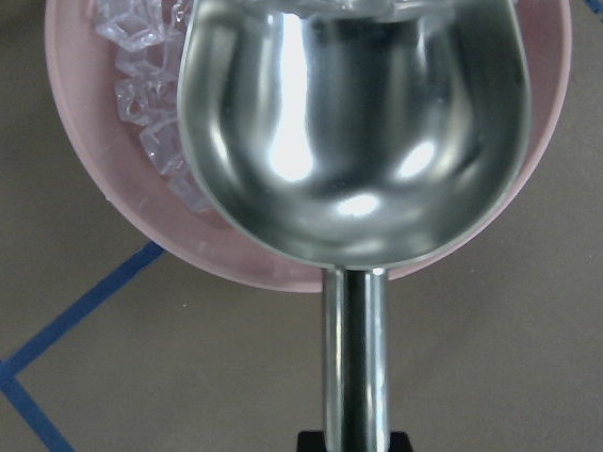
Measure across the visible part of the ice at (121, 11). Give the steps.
Physical size ≈ 2.6 cm
Edges: (98, 11), (161, 11)
Size in the image = 161 - 98 = 63 px
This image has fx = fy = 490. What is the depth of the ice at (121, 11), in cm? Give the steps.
Distance from the camera = focal length × physical size / size in the image = 490 × 2.6 / 63 = 20.2 cm
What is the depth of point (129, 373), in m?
0.269
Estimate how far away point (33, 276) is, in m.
0.270
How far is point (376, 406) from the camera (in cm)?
12.3
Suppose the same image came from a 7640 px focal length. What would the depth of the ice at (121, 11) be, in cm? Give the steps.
Distance from the camera = focal length × physical size / size in the image = 7640 × 2.6 / 63 = 315.3 cm
